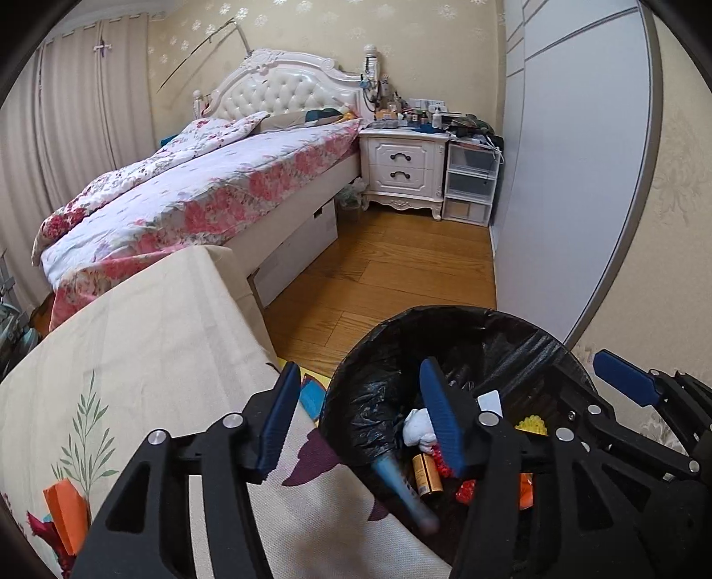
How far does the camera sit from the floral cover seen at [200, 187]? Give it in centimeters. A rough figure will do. Roughly 63cm.
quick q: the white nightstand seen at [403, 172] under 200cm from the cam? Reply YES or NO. YES.
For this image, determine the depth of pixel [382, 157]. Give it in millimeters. I'd estimate 1508mm.
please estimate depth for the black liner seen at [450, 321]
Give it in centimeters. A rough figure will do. Somewhere near 29cm.
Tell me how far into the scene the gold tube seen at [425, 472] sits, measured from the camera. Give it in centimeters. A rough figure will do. The camera is 23cm from the gold tube seen at [425, 472].
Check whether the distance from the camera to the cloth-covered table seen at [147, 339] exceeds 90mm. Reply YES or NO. YES.
